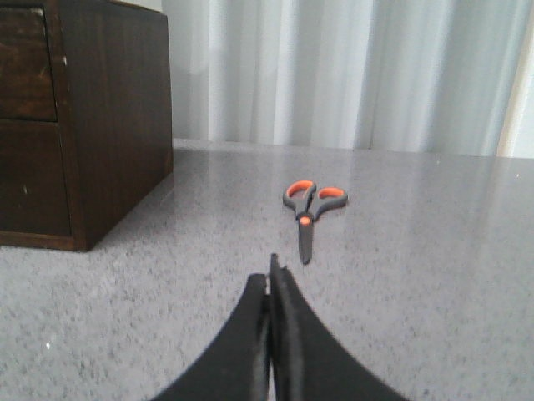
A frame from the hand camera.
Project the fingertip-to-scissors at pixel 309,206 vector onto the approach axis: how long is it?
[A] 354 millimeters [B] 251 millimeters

A

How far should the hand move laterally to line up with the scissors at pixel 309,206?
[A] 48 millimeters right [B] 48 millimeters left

A

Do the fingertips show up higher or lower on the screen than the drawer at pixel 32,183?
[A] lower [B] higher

A

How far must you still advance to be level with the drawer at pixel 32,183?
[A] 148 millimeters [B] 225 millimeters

B

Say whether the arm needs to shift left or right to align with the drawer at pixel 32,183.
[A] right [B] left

B

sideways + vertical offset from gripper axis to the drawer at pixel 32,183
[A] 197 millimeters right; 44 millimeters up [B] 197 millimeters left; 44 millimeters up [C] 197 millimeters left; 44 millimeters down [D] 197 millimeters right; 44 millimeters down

C

